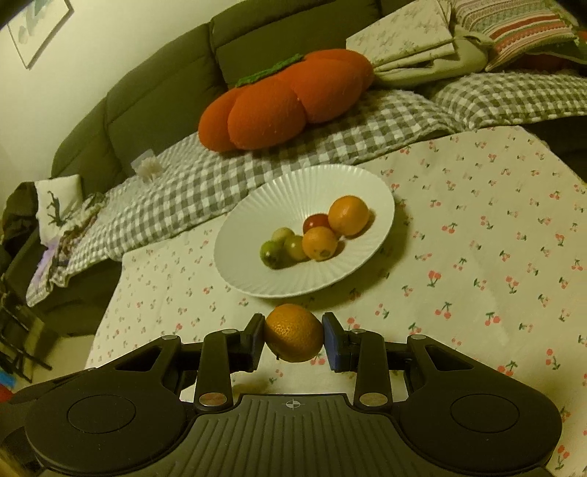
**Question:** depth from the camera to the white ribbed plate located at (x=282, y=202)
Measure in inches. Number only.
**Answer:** 14

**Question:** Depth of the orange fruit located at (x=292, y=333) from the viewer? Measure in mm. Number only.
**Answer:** 123

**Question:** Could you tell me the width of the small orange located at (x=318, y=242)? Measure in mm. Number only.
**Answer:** 35

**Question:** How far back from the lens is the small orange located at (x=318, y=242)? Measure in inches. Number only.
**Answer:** 10

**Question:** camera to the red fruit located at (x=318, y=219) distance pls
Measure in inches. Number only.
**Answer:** 11

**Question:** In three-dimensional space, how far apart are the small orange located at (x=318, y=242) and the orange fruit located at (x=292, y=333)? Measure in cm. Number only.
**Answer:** 15

